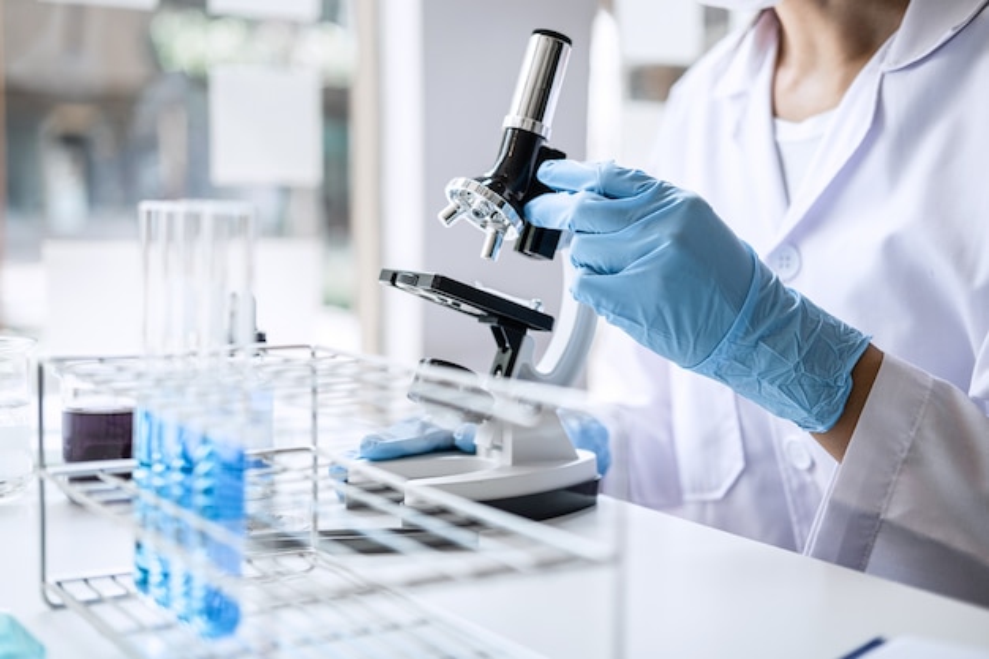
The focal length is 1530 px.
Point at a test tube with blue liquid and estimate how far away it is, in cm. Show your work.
Pixel: (195, 406)
Edges: (191, 625), (198, 201)
Size in pixels = sqrt((198 - 191)**2 + (625 - 201)**2) = 424 px
True size ~ 16.7 cm
Depth = focal length * true size / size in pixels = 1530 * 16.7 / 424 = 60.3 cm
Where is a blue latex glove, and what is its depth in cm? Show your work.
Pixel: (697, 289)
Edges: (539, 173), (846, 400)
Size in pixels = sqrt((846 - 539)**2 + (400 - 173)**2) = 382 px
True size ~ 18.8 cm
Depth = focal length * true size / size in pixels = 1530 * 18.8 / 382 = 75.3 cm
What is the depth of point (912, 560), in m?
0.754
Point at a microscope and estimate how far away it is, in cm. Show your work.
Pixel: (501, 220)
Edges: (506, 509), (539, 30)
Size in pixels = sqrt((539 - 506)**2 + (509 - 30)**2) = 480 px
True size ~ 23.1 cm
Depth = focal length * true size / size in pixels = 1530 * 23.1 / 480 = 73.6 cm
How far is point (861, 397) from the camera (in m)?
0.770
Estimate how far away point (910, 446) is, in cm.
74.9
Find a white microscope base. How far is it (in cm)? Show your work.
Pixel: (495, 478)
Edges: (375, 465), (596, 479)
Size in pixels = sqrt((596 - 375)**2 + (479 - 465)**2) = 221 px
True size ~ 10.7 cm
Depth = focal length * true size / size in pixels = 1530 * 10.7 / 221 = 74.1 cm
